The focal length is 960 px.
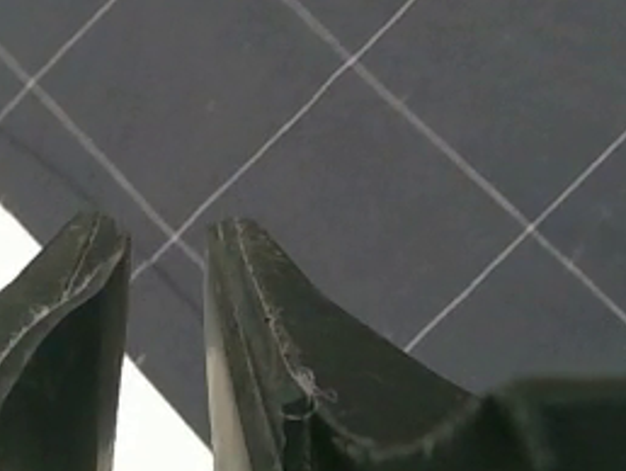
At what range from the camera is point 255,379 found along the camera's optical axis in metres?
0.08

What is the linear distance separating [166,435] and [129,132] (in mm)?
115

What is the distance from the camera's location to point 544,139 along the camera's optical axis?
34.9cm

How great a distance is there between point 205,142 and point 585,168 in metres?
0.14

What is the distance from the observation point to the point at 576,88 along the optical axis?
1.144ft

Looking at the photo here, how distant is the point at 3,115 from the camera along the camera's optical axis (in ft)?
1.22

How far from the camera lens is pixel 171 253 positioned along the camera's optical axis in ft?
1.19

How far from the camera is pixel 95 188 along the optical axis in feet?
1.20

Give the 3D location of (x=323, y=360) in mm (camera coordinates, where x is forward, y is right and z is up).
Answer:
(89, 1, -11)

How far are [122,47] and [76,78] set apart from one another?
2.3 cm

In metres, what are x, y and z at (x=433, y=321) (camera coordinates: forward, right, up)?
(0.349, 0.041, -0.029)

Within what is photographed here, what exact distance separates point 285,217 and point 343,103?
4.8 centimetres

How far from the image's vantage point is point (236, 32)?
1.194ft

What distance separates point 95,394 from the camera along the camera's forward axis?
98 mm

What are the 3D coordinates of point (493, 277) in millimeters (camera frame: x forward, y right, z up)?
(348, 62, -14)

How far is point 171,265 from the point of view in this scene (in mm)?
361

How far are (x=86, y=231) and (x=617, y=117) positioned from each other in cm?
26.1

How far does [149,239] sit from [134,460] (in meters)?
0.08
